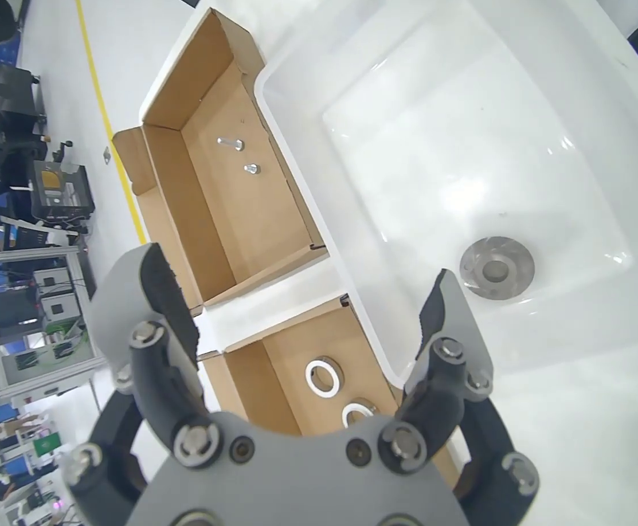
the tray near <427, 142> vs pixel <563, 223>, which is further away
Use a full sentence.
Checking the tray near <427, 142> against pixel <563, 223>, the farther from the camera turns out to be the tray near <427, 142>.
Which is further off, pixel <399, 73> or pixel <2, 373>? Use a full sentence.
Looking at pixel <399, 73> and pixel <2, 373>, the one further back is pixel <2, 373>.
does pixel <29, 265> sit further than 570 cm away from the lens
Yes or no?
No.
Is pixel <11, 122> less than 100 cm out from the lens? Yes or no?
No.
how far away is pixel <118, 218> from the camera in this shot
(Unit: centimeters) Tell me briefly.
The camera sees pixel <118, 218> at a depth of 221.9 cm.
